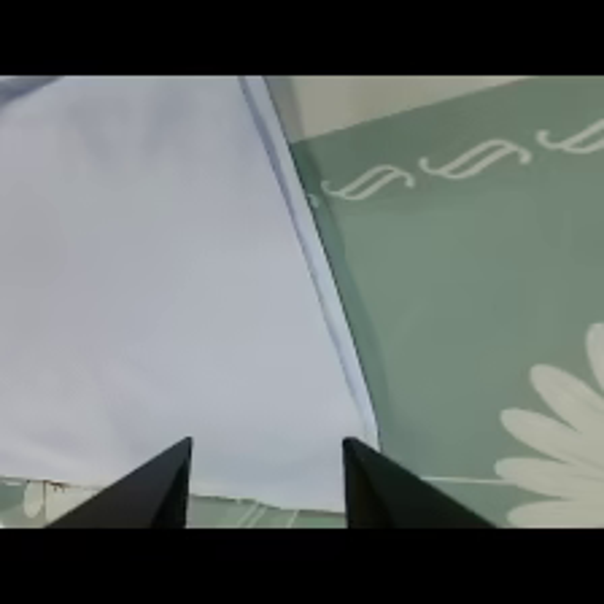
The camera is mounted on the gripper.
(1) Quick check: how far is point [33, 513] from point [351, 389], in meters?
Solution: ~0.269m
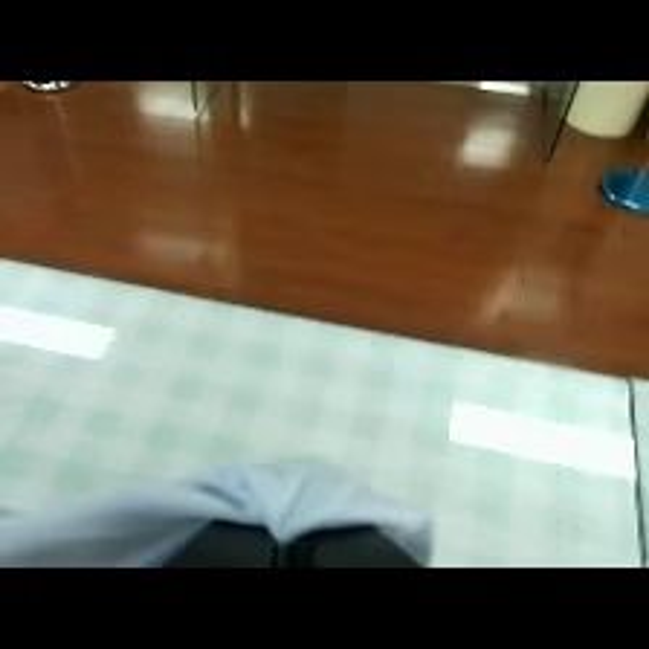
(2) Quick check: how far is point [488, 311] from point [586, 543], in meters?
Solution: ~0.325m
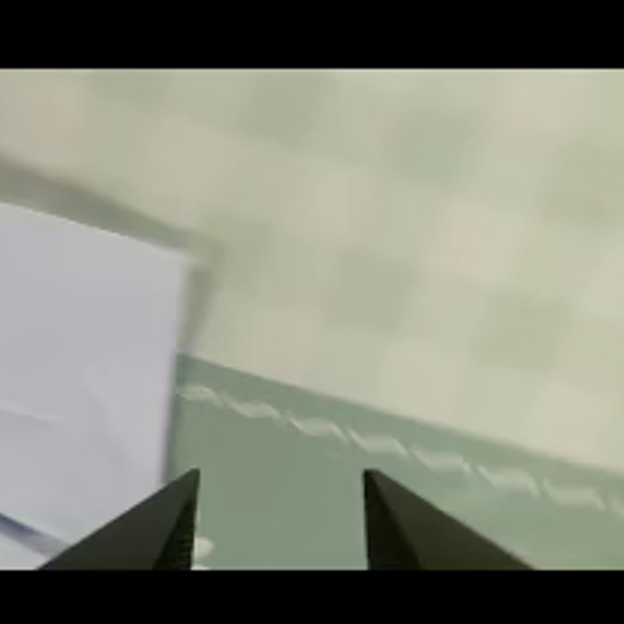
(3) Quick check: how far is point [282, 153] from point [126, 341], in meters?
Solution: ~0.131m
